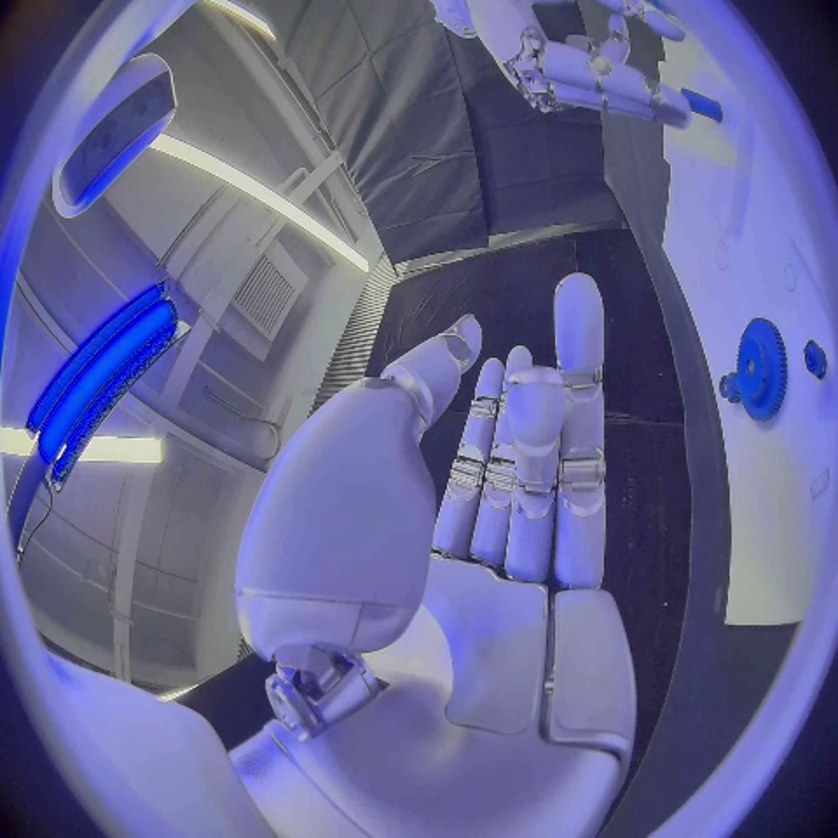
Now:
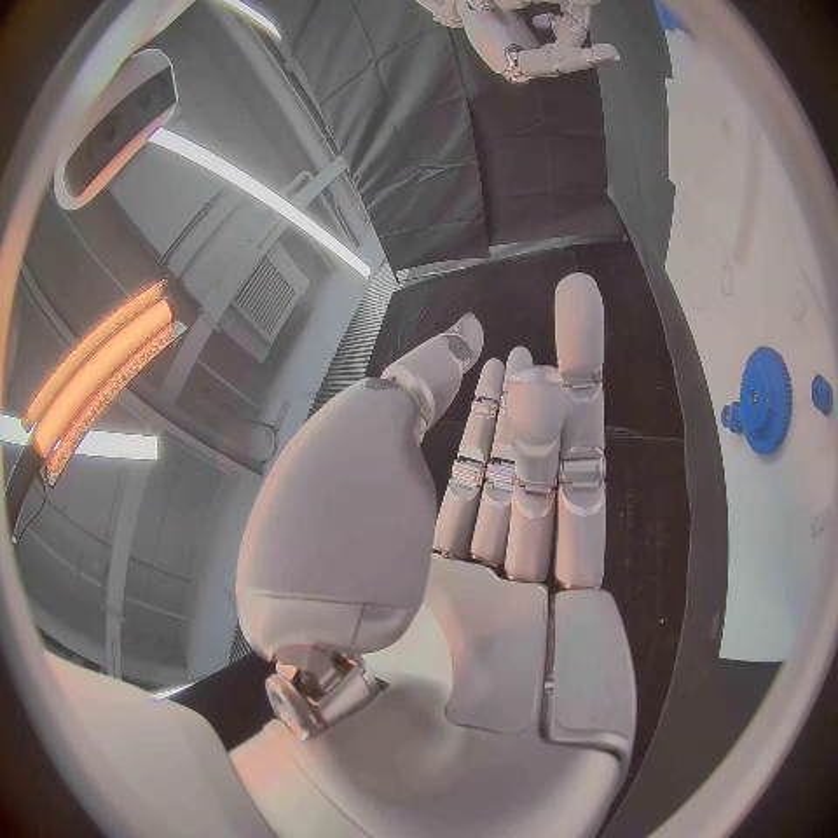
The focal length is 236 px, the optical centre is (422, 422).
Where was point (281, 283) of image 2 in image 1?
[280, 281]
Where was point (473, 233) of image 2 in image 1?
[472, 223]
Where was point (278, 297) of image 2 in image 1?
[277, 295]
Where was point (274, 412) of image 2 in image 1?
[277, 410]
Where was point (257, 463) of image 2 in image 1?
[261, 461]
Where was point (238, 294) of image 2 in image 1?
[237, 293]
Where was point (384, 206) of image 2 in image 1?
[382, 200]
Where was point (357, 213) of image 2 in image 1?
[354, 208]
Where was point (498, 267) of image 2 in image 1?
[497, 257]
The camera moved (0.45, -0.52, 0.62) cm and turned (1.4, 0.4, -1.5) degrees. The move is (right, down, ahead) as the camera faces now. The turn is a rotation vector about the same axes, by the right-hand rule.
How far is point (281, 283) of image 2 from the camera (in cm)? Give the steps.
Same point in image 1: (280, 281)
Lens distortion: too large to triangulate
Depth ≈ 157.4 cm
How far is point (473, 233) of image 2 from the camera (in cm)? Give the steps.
Same point in image 1: (472, 223)
Lens distortion: too large to triangulate
Depth ≈ 98.5 cm
